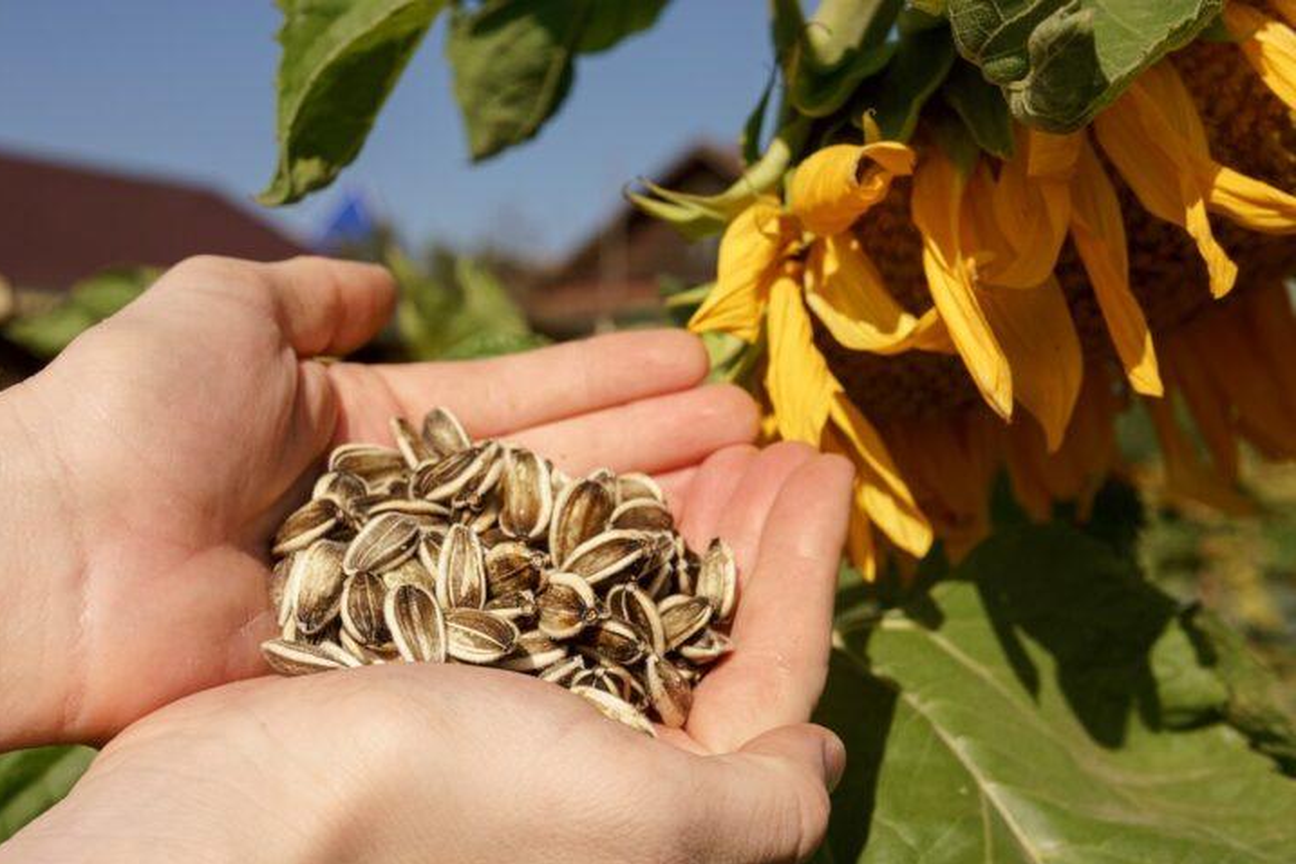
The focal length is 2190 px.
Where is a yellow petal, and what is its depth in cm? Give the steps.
Position in the image: (957, 279)
Endpoints: (926, 158), (1002, 418)
Size in the image = sqrt((1002 - 926)**2 + (418 - 158)**2) = 271 px
Actual size ~ 6.8 cm
Distance = focal length * actual size / size in the image = 2190 * 6.8 / 271 = 55.0 cm
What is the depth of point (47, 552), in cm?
57.3
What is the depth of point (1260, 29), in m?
0.537
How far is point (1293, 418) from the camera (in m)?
0.659
